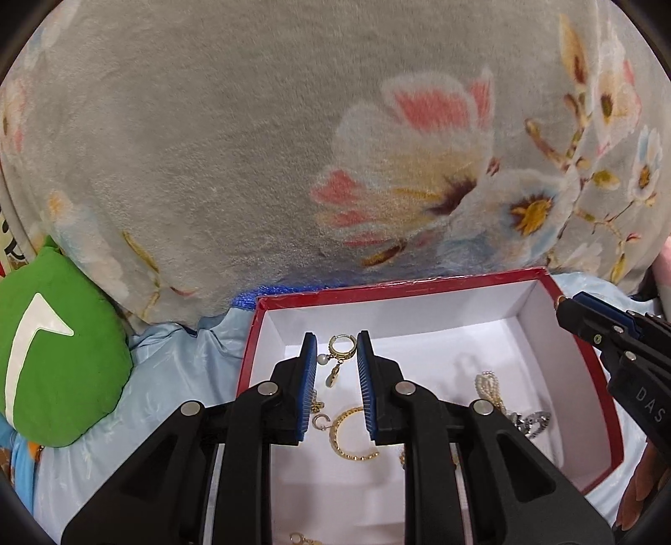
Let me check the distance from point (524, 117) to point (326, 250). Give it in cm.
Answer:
25.5
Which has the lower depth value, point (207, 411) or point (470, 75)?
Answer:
point (207, 411)
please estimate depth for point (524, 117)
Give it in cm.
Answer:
16.2
